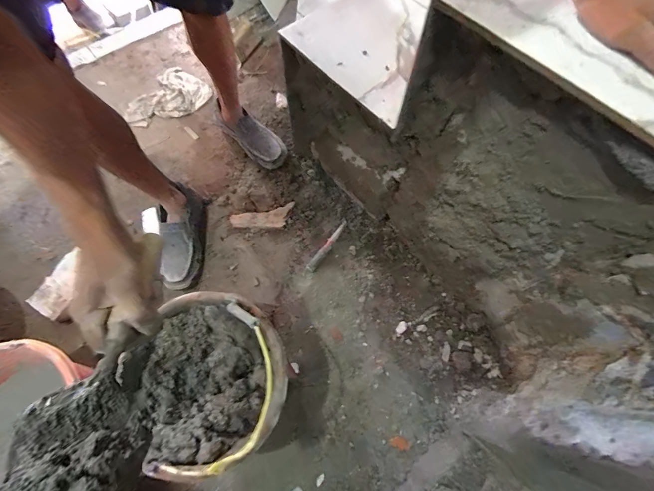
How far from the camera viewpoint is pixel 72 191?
30.1cm

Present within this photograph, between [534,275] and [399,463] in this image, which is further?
[399,463]

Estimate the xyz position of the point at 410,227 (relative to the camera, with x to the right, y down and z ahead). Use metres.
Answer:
(0.186, -0.040, 0.676)

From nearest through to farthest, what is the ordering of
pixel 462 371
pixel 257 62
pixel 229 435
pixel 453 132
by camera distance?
pixel 453 132 → pixel 229 435 → pixel 462 371 → pixel 257 62

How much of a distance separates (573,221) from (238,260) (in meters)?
0.662

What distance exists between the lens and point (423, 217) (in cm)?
60.6

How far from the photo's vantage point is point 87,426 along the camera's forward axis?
26.5cm

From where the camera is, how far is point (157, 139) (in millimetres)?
935

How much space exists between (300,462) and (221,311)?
0.341 metres

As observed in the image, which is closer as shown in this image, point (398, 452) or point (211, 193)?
point (398, 452)

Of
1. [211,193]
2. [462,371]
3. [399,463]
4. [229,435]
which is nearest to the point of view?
[229,435]

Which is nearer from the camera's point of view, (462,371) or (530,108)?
(530,108)

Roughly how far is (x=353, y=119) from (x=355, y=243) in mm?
308

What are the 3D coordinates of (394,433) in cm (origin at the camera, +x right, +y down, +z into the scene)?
(13.7, 38.1, 61.5)

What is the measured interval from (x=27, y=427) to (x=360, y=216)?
684 millimetres

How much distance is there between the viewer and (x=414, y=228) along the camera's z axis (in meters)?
0.661

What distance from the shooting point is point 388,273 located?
75.3cm

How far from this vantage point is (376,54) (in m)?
0.536

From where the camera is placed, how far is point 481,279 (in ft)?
1.993

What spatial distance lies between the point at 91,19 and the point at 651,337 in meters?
1.972

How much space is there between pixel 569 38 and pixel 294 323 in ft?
2.116

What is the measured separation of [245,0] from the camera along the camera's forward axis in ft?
3.415

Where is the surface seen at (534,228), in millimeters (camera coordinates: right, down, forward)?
(290, -23, 422)
